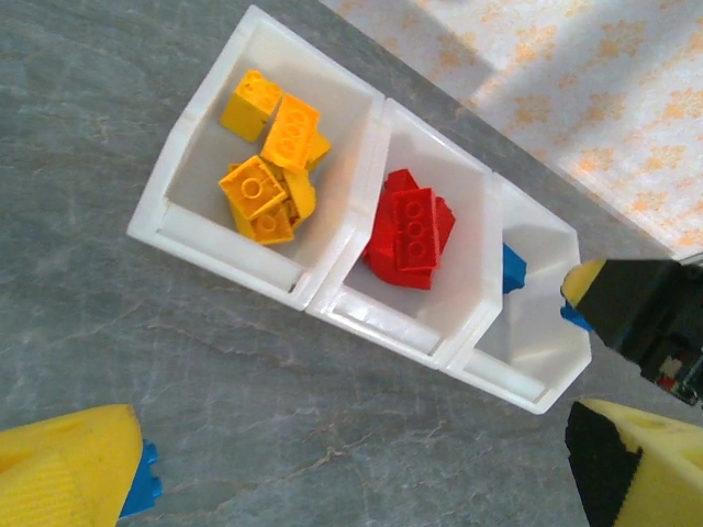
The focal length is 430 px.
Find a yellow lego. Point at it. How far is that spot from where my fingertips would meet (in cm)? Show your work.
Where the fingertips would meet: pixel (351, 424), depth ≈ 9.4 cm
Yellow lego: pixel (253, 103), depth ≈ 32.1 cm
Forward = object depth - fingertip depth = 32.1 - 9.4 = 22.7 cm
Right of the fingertips ≈ -7.0 cm
Down from the fingertips ≈ -15.5 cm
Total distance = √(forward² + right² + down²) = √(22.7² + (-7.0)² + (-15.5)²) = 28.4 cm
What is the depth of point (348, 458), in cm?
29.9
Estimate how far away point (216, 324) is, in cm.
28.6
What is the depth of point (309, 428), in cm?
29.2
